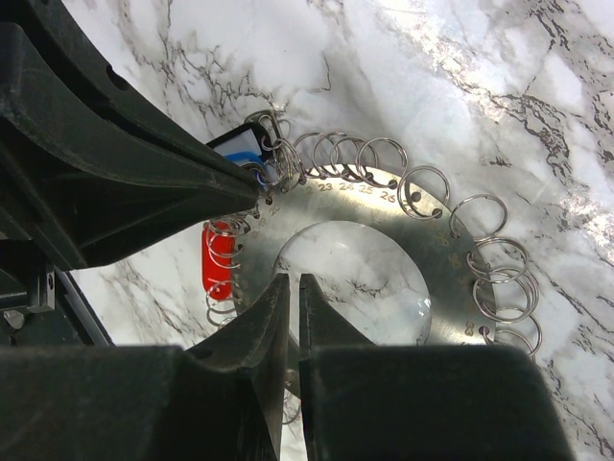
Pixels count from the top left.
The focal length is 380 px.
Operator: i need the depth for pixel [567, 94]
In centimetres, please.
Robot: Roughly 14.0 centimeters.
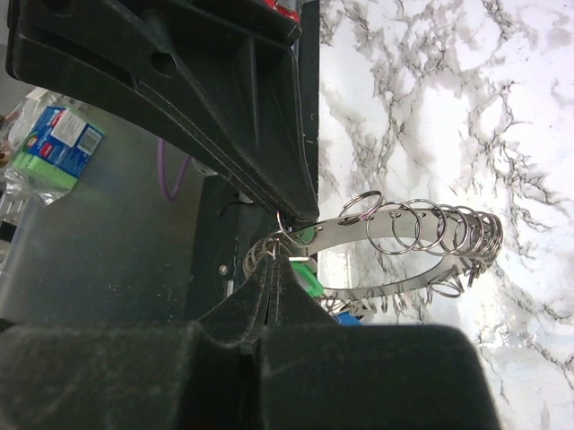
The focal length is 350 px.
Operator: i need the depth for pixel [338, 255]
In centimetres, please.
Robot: Roughly 37.5 centimeters.
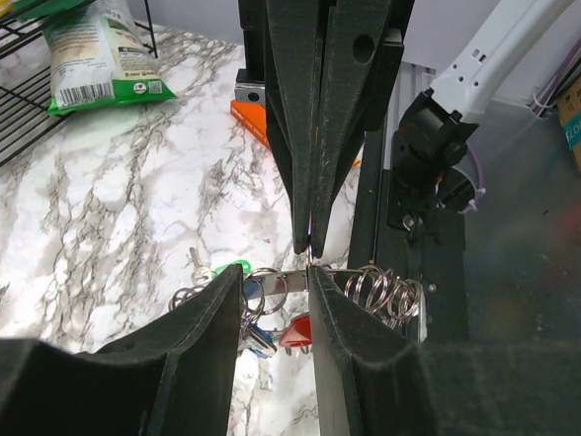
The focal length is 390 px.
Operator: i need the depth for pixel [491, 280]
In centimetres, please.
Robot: Roughly 51.6 centimeters.
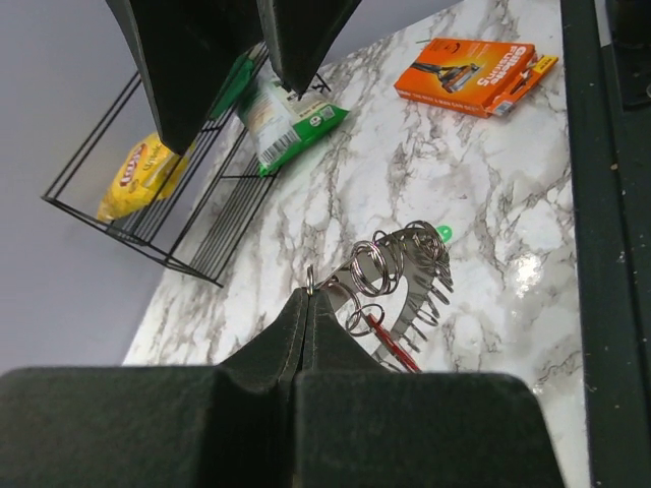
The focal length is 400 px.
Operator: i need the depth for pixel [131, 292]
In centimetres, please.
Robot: Roughly 74.8 centimeters.
